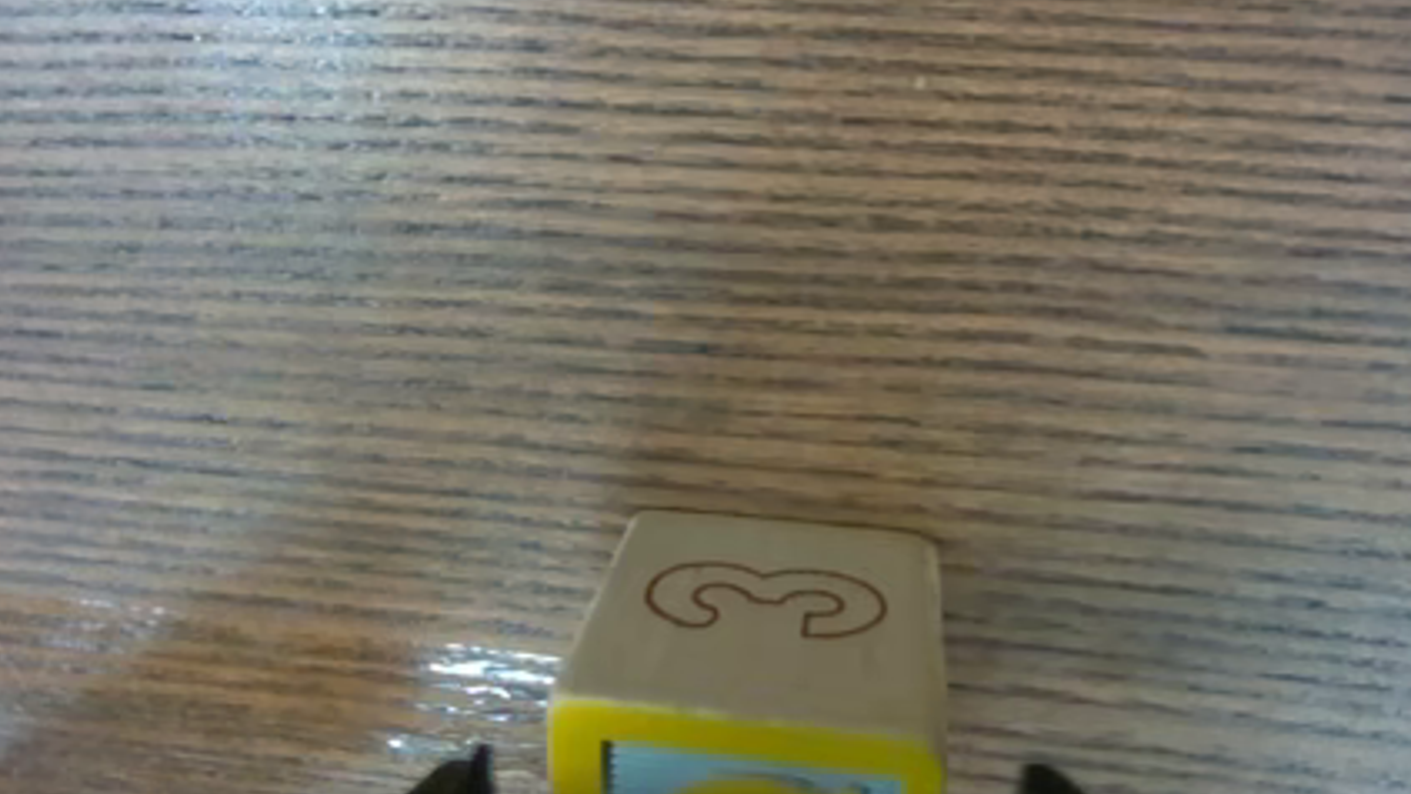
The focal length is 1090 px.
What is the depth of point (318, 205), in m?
0.099
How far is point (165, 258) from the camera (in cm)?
10.3
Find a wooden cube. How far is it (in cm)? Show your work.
Pixel: (748, 692)
Opposite edges: (551, 740), (943, 779)
Size in pixels = sqrt((943 - 551)^2 + (779 - 740)^2) = 394 px
Actual size ≈ 2.9 cm
Distance from the camera = focal length * actual size / size in pixels = 1090 * 2.9 / 394 = 8.0 cm
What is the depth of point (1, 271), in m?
0.107
